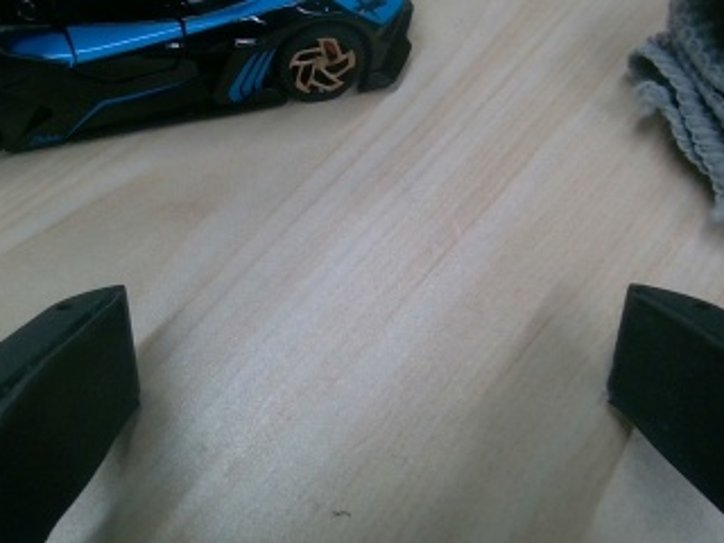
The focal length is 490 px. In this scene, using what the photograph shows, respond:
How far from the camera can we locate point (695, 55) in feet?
0.410

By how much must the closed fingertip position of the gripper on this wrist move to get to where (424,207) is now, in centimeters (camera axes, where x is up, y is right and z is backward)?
(2.3, 1.4, -0.5)

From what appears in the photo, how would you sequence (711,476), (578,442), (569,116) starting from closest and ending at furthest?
(711,476)
(578,442)
(569,116)

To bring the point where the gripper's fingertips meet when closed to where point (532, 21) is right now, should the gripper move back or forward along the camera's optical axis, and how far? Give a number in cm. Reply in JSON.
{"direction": "forward", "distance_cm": 3.8}

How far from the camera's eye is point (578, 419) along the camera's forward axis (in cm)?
9.9

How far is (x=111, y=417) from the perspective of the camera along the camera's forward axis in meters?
0.074

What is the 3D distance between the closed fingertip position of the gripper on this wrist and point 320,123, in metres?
0.050

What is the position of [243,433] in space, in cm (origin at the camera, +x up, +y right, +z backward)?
(-3.1, -2.3, -9.2)

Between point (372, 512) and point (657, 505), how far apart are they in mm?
52

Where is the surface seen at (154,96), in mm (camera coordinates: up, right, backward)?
(43, -50, -115)

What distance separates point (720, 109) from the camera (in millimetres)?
123

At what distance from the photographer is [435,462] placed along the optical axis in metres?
0.093

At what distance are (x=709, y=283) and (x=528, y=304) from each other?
4.2 cm

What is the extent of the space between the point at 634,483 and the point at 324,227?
79 millimetres

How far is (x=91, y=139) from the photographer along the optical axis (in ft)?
0.393

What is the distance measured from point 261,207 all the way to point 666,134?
108 millimetres

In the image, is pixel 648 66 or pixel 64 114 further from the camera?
pixel 648 66

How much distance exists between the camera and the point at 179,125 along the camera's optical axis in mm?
124

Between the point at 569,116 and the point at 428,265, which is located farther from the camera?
the point at 569,116

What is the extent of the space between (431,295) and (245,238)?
4.3 cm

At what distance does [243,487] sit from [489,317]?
0.060 m

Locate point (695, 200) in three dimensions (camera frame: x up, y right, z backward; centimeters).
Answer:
(1.7, 8.1, -12.6)

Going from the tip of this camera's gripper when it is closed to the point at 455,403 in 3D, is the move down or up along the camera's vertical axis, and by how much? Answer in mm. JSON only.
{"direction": "down", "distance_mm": 18}

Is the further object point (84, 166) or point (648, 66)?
point (648, 66)

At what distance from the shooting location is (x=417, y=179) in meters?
0.122

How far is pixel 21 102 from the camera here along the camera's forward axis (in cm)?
10.5

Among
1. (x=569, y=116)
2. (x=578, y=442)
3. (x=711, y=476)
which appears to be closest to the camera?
(x=711, y=476)
